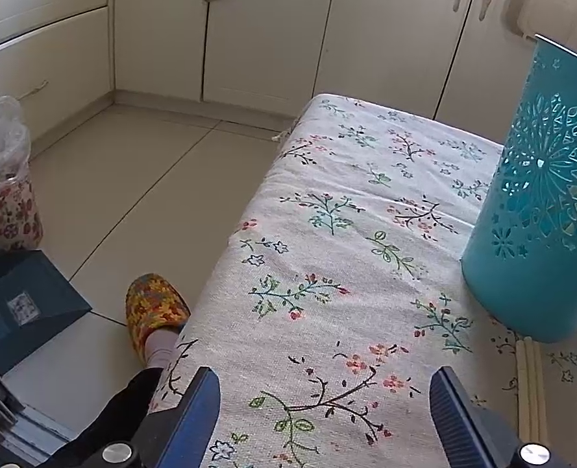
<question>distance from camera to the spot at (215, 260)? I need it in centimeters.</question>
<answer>85.0 cm</answer>
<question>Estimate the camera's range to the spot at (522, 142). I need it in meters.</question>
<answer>0.183 m</answer>
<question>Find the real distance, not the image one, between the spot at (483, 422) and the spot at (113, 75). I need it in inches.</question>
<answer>60.3 in</answer>
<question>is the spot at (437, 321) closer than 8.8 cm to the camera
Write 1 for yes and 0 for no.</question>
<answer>0</answer>
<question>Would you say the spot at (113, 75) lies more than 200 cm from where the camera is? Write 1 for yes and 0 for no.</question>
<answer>0</answer>
